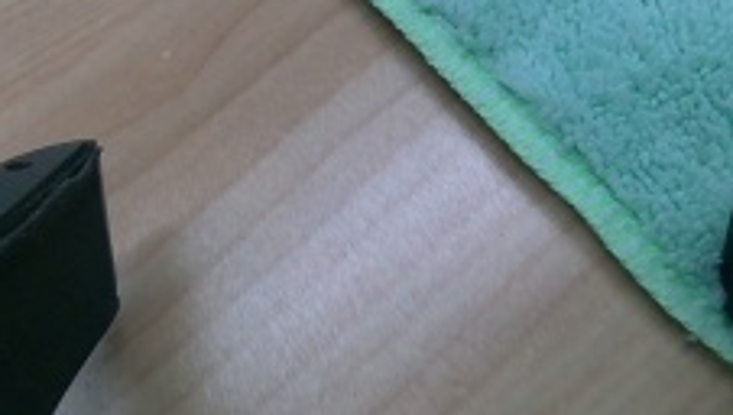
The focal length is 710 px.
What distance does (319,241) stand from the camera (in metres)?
0.105

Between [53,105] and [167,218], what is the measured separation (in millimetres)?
30

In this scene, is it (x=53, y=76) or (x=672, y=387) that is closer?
(x=672, y=387)

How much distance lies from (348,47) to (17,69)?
5.7 cm

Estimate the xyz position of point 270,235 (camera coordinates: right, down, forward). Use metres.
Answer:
(-0.014, 0.004, 0.106)

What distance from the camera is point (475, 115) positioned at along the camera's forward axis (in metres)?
0.111

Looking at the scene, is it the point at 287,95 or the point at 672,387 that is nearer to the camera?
the point at 672,387

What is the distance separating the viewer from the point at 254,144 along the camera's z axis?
0.366ft

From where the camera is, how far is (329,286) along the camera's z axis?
0.102m

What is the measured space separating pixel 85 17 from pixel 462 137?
6.9cm

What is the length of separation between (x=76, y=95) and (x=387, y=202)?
55mm

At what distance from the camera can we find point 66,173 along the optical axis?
8.1 cm

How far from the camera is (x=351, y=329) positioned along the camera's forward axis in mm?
100

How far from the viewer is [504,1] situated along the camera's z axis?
119 mm

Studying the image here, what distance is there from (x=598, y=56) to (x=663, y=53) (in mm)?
10

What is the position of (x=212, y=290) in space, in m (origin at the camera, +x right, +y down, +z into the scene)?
(-0.022, 0.012, 0.103)

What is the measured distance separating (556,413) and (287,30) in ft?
0.242

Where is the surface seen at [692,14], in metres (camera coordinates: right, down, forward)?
(0.054, -0.032, 0.114)

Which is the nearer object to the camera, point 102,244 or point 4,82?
point 102,244

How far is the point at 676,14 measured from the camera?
0.114 metres

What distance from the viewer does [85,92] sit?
11.7cm
